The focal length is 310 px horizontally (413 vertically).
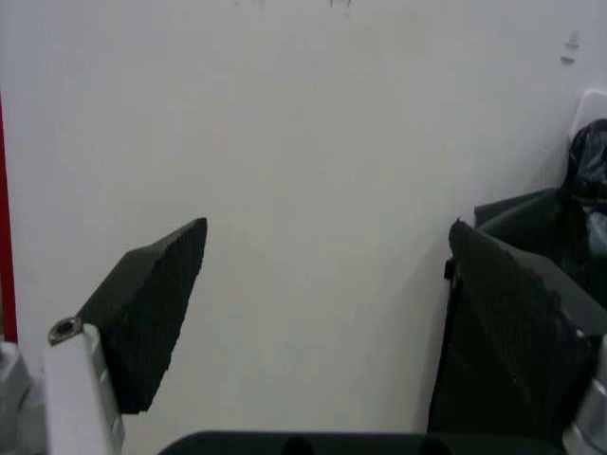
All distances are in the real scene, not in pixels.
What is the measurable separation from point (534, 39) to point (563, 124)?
0.090 m

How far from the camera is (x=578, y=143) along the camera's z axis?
374 mm

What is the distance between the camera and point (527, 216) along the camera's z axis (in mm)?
352

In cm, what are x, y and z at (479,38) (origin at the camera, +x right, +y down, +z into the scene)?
(21.6, -17.9, 37.4)

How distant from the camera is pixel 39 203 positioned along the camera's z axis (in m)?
0.424

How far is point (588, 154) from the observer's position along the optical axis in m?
0.359

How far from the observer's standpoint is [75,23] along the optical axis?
1.260ft

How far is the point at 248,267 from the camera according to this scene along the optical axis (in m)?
0.434

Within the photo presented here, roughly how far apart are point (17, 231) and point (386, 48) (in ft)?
1.774

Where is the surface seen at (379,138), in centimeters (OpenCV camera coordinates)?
(10.0, -9.1, 39.8)

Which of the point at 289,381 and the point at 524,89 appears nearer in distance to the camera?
the point at 524,89

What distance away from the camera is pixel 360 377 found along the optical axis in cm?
45.9

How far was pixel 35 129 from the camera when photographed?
0.407 metres

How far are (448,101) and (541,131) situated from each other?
0.402ft

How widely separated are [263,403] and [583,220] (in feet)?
1.489

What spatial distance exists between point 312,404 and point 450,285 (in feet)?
0.789

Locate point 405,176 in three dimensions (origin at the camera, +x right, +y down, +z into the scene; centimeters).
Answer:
(13.5, -5.5, 40.5)

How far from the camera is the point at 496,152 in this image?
39.6cm

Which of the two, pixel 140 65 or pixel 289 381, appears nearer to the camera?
pixel 140 65

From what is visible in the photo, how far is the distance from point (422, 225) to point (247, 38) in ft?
0.960
